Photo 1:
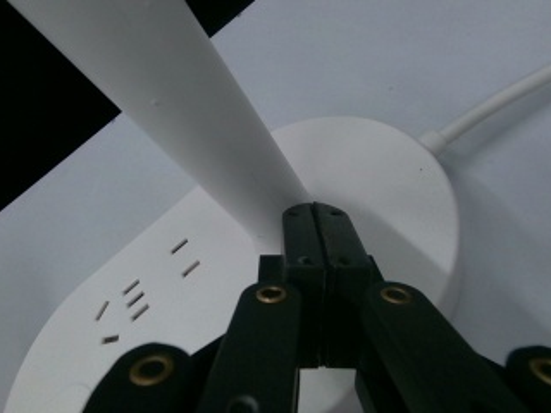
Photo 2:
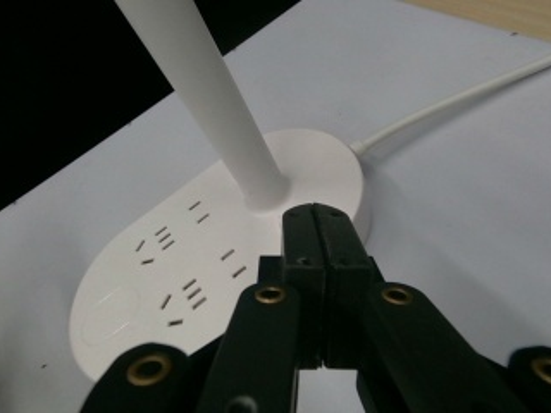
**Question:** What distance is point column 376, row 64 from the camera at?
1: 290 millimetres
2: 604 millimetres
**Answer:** 1

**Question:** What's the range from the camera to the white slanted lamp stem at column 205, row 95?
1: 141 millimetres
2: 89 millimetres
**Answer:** 1

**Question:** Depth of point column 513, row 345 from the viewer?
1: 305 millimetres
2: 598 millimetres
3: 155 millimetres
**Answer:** 3

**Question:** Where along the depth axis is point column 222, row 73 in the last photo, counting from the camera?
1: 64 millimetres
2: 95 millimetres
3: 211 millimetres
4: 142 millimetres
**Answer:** 4

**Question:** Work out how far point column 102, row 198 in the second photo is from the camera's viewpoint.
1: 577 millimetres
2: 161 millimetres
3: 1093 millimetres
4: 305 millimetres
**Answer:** 4

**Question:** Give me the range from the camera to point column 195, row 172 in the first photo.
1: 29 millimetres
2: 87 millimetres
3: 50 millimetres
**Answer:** 2

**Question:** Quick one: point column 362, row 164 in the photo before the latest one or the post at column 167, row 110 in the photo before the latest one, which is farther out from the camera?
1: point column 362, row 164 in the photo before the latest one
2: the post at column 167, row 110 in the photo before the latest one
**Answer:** 1

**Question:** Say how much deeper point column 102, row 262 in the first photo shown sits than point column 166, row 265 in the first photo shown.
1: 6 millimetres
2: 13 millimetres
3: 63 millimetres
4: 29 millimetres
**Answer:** 3

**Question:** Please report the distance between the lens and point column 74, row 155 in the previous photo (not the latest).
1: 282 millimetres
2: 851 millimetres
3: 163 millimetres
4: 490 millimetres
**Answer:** 1

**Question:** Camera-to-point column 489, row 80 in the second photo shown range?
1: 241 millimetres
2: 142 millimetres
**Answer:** 1

